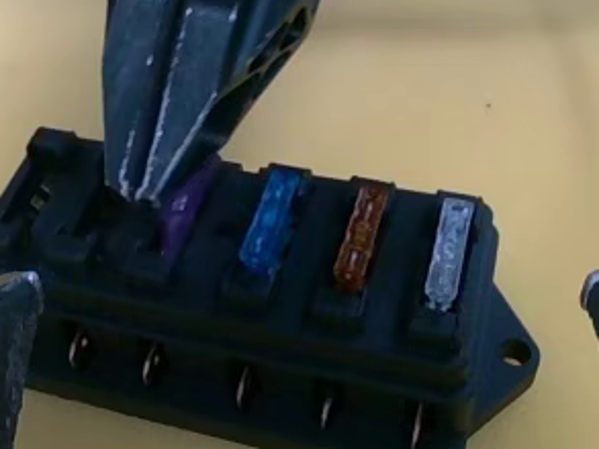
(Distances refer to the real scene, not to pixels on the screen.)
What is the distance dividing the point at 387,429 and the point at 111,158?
0.068m

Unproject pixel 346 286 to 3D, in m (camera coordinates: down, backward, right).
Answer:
(0.011, -0.136, 0.008)

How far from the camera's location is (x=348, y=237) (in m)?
0.141

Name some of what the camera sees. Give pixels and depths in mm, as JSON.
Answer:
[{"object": "orange-brown fuse", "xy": [360, 235], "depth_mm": 141}, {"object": "blue fuse", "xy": [279, 213], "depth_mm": 143}, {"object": "fuse box", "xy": [258, 309], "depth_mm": 137}, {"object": "purple fuse", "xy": [187, 209], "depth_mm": 145}, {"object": "grey fuse", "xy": [452, 252], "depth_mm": 140}]

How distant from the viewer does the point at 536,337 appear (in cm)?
16.5

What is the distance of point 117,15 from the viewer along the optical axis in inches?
4.84

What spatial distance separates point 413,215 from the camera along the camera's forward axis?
0.149 meters

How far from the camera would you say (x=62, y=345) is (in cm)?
15.1

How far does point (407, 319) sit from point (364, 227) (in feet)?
0.058

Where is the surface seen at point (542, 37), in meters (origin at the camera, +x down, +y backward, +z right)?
(-0.050, -0.223, 0.065)

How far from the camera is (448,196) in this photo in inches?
5.79

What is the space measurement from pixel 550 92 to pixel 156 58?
0.406 feet

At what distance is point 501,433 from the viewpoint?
0.153 m

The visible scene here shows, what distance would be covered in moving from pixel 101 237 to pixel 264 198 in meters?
0.030

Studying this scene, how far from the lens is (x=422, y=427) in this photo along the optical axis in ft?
0.470
